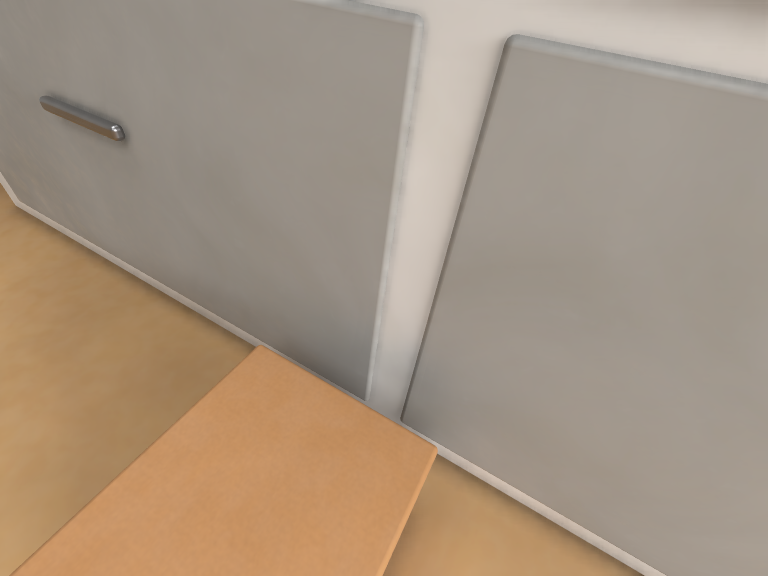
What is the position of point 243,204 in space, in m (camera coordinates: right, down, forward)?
(-0.247, -0.147, 0.637)

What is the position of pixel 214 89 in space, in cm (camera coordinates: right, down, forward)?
(-24.3, -28.4, 51.9)

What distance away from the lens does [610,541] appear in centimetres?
66.8

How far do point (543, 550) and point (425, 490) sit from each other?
0.809ft

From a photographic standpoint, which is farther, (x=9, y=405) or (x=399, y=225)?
(x=9, y=405)

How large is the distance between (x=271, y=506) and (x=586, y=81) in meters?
0.583

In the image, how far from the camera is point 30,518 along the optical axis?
662 mm

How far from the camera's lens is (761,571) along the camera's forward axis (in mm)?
526

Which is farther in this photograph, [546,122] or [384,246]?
[384,246]

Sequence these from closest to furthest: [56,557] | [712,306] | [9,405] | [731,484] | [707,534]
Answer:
[712,306]
[56,557]
[731,484]
[707,534]
[9,405]

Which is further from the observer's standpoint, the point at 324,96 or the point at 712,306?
the point at 324,96

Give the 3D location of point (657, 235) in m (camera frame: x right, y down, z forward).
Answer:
(0.262, -0.050, 0.348)

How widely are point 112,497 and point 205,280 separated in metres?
0.515

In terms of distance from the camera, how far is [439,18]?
342 millimetres

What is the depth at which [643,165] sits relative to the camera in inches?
12.68

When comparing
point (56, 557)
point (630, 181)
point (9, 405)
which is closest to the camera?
point (630, 181)

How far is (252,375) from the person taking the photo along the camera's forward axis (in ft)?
1.992

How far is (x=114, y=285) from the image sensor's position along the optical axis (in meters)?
1.092

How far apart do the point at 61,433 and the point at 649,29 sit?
1.140 m

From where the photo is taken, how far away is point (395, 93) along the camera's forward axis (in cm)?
39.5

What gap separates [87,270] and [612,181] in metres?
1.381

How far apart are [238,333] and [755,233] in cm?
99.3

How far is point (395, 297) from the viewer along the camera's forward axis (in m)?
0.592
